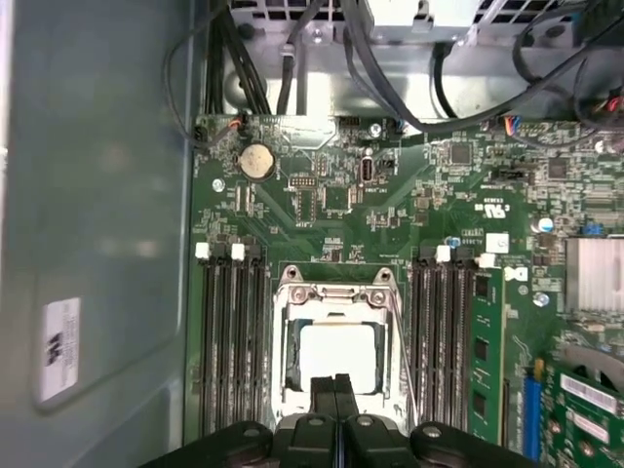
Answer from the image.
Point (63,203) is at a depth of 12.3 cm.
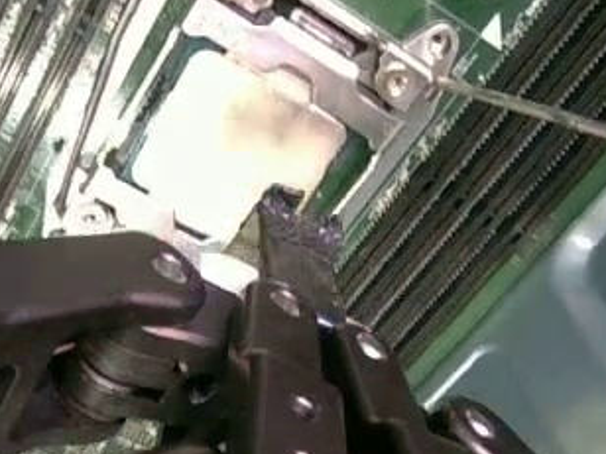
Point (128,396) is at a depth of 10.5 cm.
